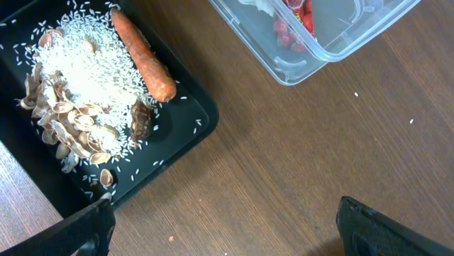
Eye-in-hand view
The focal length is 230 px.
I can touch the orange carrot at (142, 52) with my fingertips by moving 9.6cm to the left, 3.5cm up and 19.9cm forward.
The approach-axis offset between the TCP and the small dark scrap at (140, 122) is 16.3cm.
For the fingertips to be even with the shallow black tray at (186, 135), the arm must advance 17.6cm.
The side of the gripper that the shallow black tray at (186, 135) is on is the left.
Aligning the TCP with the small dark scrap at (140, 122) requires a shift to the left.
